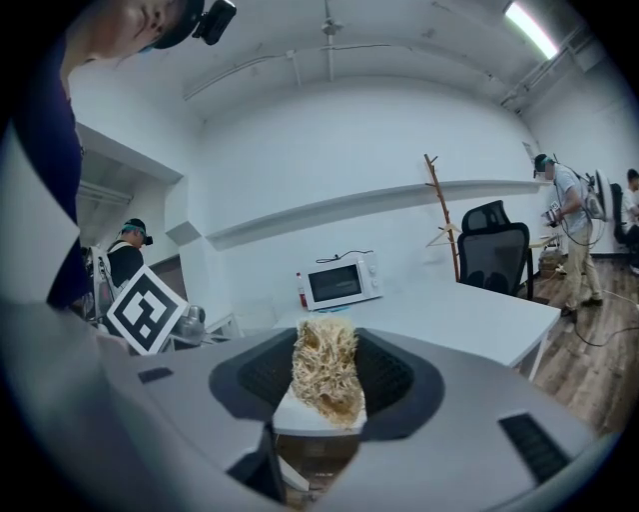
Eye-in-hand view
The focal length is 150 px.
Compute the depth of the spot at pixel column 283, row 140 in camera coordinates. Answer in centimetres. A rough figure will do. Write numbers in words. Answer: one hundred seventeen centimetres
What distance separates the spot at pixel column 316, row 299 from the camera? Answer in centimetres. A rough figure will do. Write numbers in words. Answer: eighty centimetres
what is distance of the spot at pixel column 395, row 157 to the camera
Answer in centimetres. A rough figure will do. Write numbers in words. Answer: one hundred ten centimetres
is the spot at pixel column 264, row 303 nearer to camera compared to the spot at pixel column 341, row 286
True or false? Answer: false
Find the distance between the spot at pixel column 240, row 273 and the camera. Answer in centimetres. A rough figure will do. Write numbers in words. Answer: one hundred thirty-one centimetres
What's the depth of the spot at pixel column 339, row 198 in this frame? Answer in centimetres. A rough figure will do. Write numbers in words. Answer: one hundred sixteen centimetres
